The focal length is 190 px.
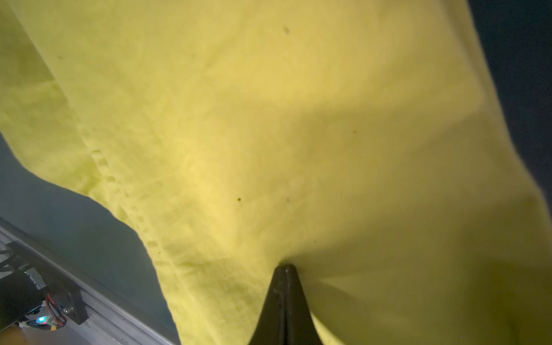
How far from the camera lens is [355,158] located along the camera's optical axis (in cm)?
8.1

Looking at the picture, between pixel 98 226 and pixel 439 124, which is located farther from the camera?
pixel 98 226

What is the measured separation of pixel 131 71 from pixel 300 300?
125 mm

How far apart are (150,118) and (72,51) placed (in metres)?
0.056

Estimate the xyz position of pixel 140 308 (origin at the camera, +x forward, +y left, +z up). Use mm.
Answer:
(232, 167, -155)

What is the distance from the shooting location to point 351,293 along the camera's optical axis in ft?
0.323

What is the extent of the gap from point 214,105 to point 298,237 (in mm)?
71

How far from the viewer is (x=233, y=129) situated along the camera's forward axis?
8.6 centimetres

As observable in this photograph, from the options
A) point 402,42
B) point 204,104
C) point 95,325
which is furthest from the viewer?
point 95,325

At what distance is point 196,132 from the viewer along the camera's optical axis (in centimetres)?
9.2

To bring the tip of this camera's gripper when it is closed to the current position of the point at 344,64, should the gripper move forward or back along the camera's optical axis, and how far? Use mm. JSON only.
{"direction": "back", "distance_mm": 26}

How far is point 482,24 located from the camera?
2.53 inches

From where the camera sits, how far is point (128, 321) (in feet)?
0.818

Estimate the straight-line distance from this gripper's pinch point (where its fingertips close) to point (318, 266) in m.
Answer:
0.020

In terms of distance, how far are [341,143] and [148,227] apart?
11.1 cm

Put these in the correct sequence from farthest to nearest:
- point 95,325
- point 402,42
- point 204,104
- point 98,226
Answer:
point 95,325 > point 98,226 > point 204,104 > point 402,42

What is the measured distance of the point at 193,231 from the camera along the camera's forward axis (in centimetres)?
10.8

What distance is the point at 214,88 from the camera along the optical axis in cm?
8.4

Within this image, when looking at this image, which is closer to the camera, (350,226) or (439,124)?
(439,124)

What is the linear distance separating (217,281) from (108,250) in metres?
0.193

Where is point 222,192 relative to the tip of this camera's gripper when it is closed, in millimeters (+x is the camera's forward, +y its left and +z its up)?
(1, 29, 41)

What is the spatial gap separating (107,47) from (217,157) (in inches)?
3.07

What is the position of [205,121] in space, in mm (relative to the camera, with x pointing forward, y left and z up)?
(89, 34, 21)

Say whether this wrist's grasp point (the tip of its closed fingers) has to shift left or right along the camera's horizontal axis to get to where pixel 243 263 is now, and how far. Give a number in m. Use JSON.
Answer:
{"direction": "left", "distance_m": 0.020}

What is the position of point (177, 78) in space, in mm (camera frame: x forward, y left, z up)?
(88, 46, 39)

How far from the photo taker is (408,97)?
69 millimetres
